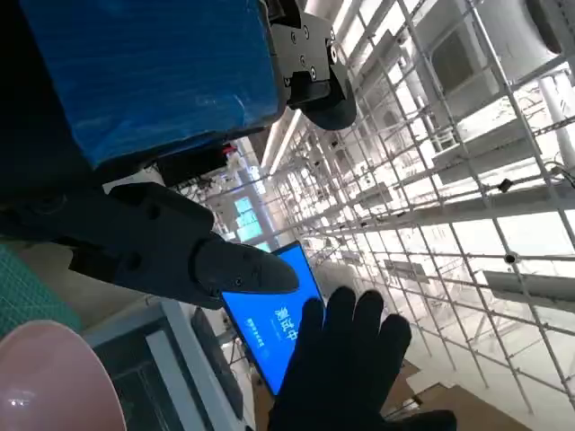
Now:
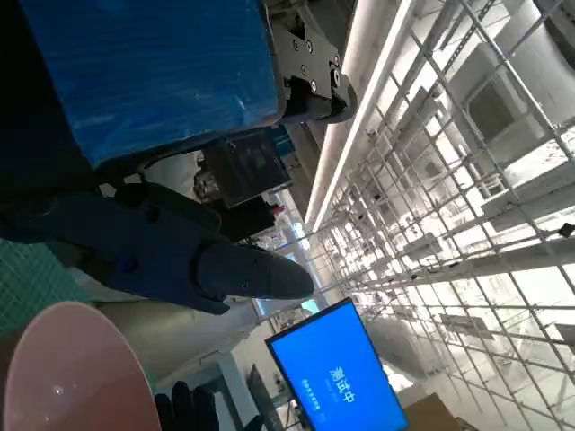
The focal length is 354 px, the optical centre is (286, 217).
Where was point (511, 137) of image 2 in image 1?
[468, 91]
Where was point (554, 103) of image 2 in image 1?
[512, 59]
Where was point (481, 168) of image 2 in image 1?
[436, 120]
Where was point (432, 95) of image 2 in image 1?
[398, 40]
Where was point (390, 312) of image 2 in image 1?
[339, 257]
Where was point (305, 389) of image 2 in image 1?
[249, 328]
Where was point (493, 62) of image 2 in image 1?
[461, 8]
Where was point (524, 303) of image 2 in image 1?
[459, 252]
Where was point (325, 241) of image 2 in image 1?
[281, 186]
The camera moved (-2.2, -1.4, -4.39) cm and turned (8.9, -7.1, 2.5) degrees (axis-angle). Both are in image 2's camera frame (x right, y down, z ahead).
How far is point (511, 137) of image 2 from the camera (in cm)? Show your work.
Same point in image 1: (468, 91)
Lens distortion: small
With the camera's turn undone = (468, 91) rotated by (-8.9, 7.1, -2.5) degrees = (513, 135)
Shift in x = 513 - 511 = 2 px, too small to triangulate
Estimated depth ≈ 273.7 cm
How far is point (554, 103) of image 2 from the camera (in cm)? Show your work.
Same point in image 1: (512, 59)
Lens distortion: small
With the camera's turn undone = (512, 59) rotated by (-8.9, 7.1, -2.5) degrees = (557, 100)
Shift in x = 557 - 554 = 3 px, too small to triangulate
Estimated depth ≈ 232.8 cm
